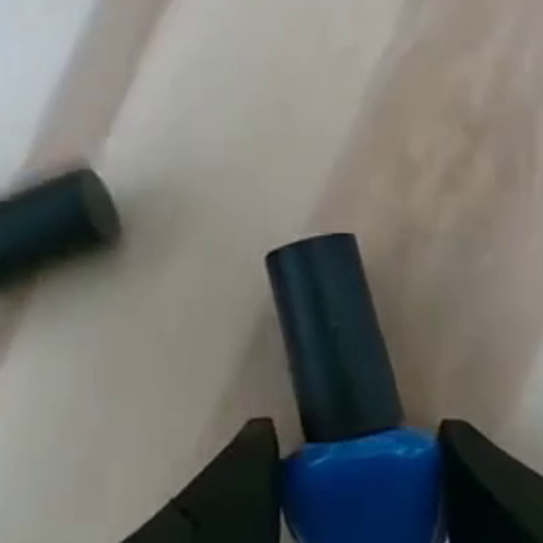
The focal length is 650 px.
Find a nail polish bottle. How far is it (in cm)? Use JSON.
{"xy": [365, 469], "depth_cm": 8.4}
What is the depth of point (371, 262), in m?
0.109
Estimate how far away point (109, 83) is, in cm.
11.7
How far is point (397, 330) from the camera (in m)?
0.108
